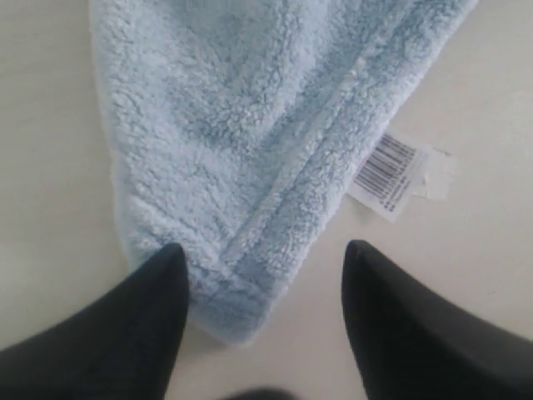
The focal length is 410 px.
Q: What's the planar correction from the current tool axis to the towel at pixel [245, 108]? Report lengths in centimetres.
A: 1 cm left, 5 cm up
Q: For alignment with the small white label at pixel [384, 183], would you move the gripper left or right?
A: right
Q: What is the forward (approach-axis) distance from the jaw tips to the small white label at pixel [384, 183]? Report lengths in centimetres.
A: ~4 cm
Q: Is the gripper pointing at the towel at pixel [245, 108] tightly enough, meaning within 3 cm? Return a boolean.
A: false
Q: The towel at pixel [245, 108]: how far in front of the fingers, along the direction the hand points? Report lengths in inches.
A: ~1 in
